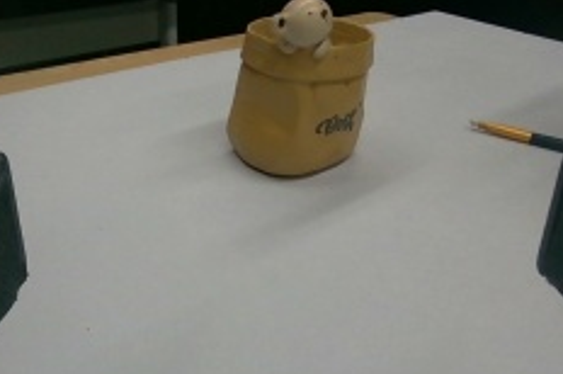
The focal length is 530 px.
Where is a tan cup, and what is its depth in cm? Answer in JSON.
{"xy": [297, 108], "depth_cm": 29.1}
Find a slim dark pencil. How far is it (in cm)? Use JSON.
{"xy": [508, 132], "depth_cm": 37.4}
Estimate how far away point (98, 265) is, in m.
0.243
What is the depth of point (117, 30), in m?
1.865
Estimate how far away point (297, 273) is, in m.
0.244
